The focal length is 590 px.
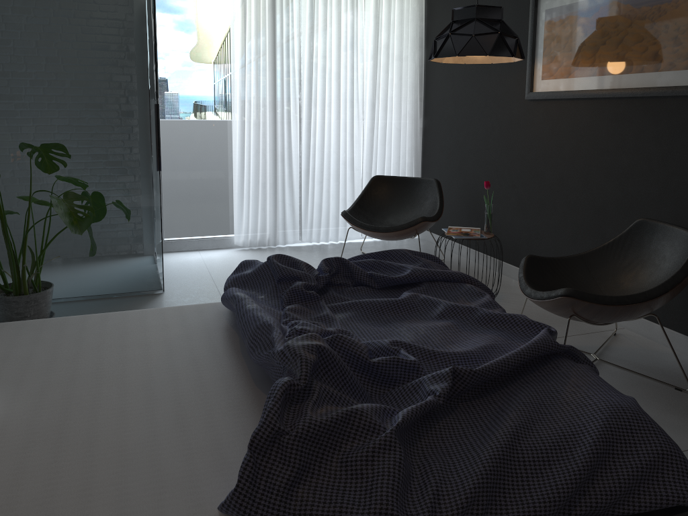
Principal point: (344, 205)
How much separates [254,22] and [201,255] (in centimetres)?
205

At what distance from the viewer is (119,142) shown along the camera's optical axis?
3810 millimetres

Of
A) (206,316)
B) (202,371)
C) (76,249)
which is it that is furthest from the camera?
(76,249)

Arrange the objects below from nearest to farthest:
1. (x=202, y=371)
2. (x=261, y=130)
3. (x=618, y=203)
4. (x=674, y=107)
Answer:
(x=202, y=371), (x=674, y=107), (x=618, y=203), (x=261, y=130)

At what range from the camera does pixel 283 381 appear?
1.29 m

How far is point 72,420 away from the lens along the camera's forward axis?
5.02 ft

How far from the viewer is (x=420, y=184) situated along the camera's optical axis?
507 cm

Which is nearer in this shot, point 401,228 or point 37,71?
point 37,71

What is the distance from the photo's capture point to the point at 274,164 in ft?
17.4

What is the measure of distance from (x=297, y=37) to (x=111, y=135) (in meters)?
2.07

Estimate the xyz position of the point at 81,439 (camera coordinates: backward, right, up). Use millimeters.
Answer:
(-1441, -637, -570)

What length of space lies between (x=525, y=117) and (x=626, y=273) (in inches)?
59.8

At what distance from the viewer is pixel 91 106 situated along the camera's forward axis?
3724 millimetres

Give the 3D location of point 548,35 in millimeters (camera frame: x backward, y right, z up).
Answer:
(-3990, 1376, 1137)

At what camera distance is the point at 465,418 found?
1.47 meters

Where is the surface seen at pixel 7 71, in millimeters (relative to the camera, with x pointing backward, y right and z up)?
(-3542, -2007, 797)

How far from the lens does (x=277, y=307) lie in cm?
213

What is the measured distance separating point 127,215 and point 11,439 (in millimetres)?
2191

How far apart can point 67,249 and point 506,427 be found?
3.24 meters

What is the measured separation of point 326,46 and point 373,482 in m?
4.55

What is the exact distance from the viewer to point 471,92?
493 cm

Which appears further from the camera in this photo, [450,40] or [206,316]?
[450,40]
